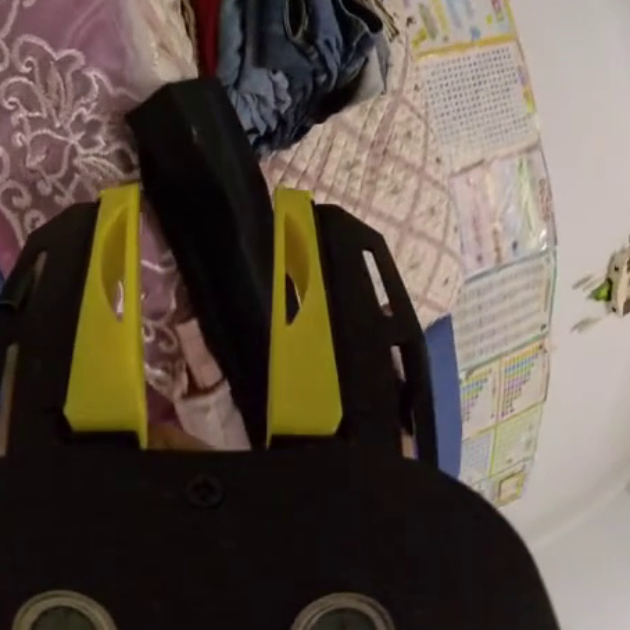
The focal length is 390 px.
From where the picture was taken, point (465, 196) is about 1.98 m away.
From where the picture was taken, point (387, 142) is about 1.29 m away.
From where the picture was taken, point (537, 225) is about 2.14 m away.
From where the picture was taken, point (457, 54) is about 1.68 m away.
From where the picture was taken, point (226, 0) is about 0.51 m away.
